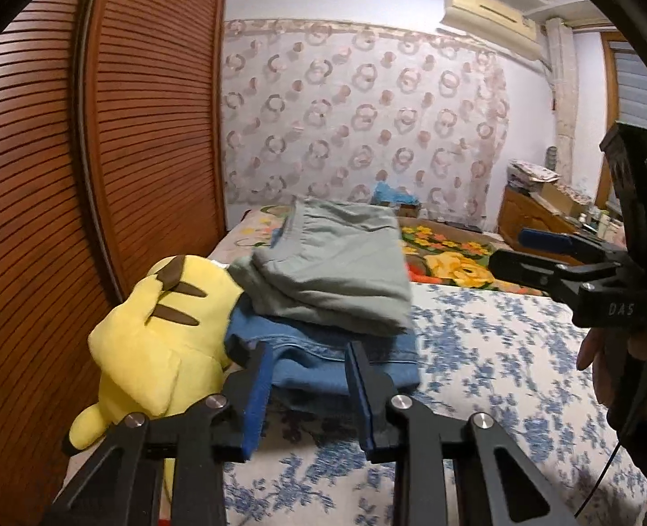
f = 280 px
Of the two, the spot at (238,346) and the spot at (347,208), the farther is the spot at (347,208).
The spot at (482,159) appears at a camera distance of 1.8 meters.
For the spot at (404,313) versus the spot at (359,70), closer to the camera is the spot at (404,313).
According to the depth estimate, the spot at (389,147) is 1.9 meters from the camera.
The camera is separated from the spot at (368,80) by 1.7 meters.
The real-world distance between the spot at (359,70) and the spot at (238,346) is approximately 2.1 meters.
